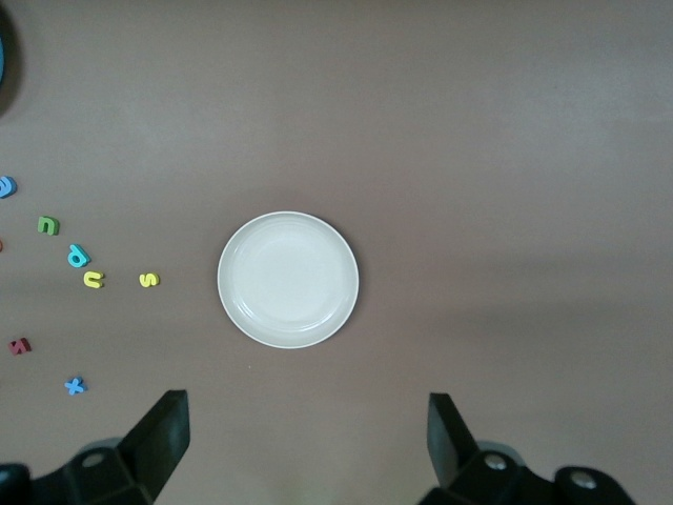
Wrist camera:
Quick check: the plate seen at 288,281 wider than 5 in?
yes

